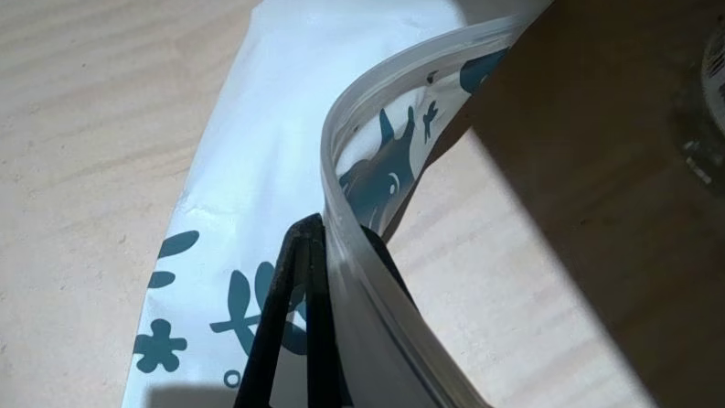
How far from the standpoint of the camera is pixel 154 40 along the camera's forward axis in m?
0.226

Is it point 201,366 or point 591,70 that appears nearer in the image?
point 201,366

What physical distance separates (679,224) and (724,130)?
3.3 cm

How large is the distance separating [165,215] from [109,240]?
21 millimetres

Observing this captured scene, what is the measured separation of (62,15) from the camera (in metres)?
0.228

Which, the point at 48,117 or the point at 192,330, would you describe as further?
the point at 48,117

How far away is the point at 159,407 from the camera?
0.534 ft

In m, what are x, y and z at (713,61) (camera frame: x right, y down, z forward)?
(0.105, -0.042, 0.197)

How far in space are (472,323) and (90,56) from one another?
171 millimetres

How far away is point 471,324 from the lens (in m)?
0.191

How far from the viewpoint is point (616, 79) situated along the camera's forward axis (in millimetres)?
231

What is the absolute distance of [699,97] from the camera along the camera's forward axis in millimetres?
202

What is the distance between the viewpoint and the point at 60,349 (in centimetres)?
17.9

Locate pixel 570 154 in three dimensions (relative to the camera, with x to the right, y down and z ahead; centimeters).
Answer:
(7.1, -1.7, 21.8)

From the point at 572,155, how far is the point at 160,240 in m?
0.145

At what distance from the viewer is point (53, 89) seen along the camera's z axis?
0.215 m

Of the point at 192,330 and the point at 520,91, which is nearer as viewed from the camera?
the point at 192,330

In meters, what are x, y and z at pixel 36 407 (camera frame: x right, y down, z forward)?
(-0.104, 0.065, 0.171)

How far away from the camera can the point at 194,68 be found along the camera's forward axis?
0.222m

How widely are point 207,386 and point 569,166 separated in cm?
14.2

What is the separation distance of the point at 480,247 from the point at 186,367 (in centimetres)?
10.2
